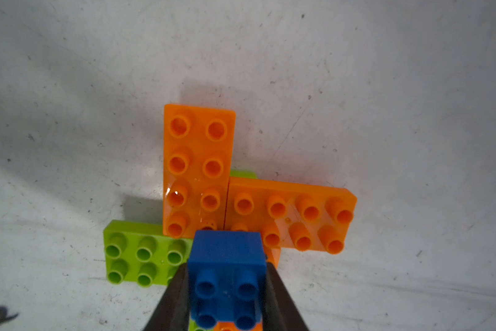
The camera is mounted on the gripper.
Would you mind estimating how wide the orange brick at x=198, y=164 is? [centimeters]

roughly 3 centimeters

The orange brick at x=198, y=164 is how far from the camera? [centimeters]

roughly 10 centimeters

